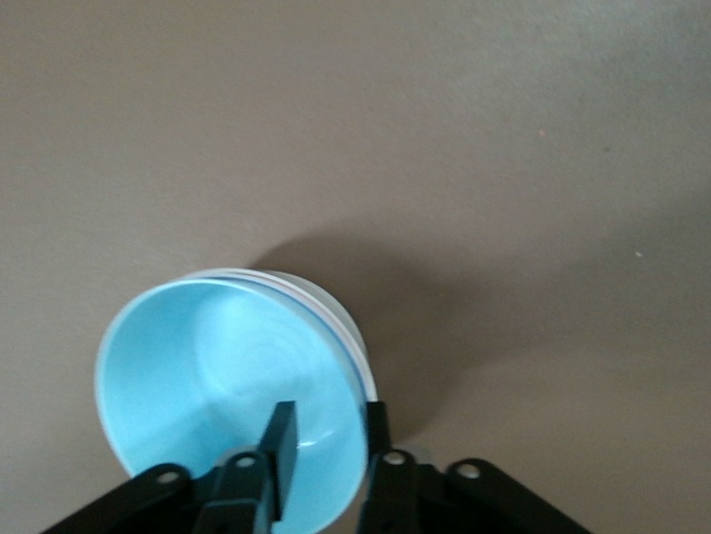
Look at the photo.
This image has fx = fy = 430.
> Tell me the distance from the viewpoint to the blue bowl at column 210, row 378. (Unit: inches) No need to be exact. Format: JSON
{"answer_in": 8}
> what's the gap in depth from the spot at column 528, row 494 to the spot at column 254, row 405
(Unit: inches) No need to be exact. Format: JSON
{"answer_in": 4}
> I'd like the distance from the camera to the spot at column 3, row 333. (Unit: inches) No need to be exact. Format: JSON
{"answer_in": 10}
